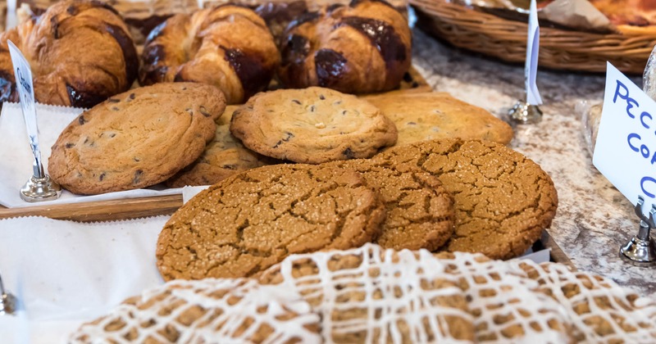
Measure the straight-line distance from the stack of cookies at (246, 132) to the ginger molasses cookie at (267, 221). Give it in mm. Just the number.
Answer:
94
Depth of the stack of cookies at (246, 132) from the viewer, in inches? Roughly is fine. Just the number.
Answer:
22
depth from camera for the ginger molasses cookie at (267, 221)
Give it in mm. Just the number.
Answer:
477
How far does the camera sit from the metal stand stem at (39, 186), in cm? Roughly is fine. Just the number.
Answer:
54
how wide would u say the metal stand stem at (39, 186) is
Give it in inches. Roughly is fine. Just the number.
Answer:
1
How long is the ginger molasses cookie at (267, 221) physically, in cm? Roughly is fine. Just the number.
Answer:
11
